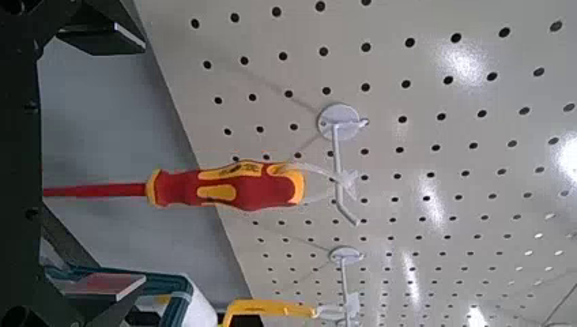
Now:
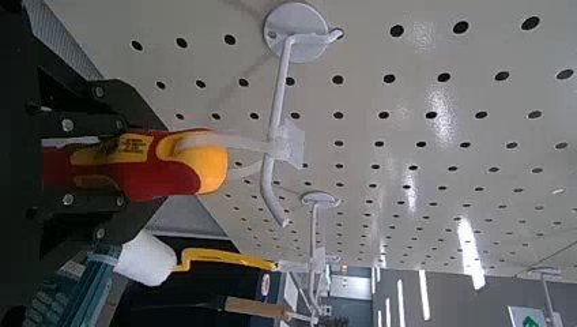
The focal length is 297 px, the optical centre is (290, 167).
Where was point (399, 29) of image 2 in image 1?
[403, 118]
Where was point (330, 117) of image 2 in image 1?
[358, 179]
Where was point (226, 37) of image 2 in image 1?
[291, 125]
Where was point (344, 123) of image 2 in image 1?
[369, 184]
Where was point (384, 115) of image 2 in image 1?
[397, 176]
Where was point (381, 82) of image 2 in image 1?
[394, 152]
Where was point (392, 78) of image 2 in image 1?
[401, 149]
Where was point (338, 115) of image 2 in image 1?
[364, 177]
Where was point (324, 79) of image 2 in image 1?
[355, 152]
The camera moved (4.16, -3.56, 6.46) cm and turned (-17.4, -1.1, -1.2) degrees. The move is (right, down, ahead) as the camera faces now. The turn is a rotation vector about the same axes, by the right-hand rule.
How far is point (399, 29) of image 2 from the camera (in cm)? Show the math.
Match in image 1: (403, 118)
Lens distortion: small
Without the rotation = (403, 118) rotated by (17.4, 1.1, 1.2) degrees = (424, 19)
Shift in x = 424 − 399 = 25 px
Pixels from centre = 424 − 290 = 134 px
Depth = (focal length × move right − pixels from centre × move ahead) / shift = (297 × 4.16 − 134 × 6.46) / 25 = (1235.52 − 865.64) / 25 = 369.88 / 25 = 14.8 cm
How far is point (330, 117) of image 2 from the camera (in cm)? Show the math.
Match in image 1: (358, 179)
Lens distortion: small
Without the rotation = (358, 179) rotated by (17.4, 1.1, 1.2) degrees = (367, 88)
Shift in x = 367 − 330 = 37 px
Pixels from centre = 367 − 290 = 77 px
Depth = (focal length × move right − pixels from centre × move ahead) / shift = (297 × 4.16 − 77 × 6.46) / 37 = (1235.52 − 497.42) / 37 = 738.1 / 37 = 19.9 cm
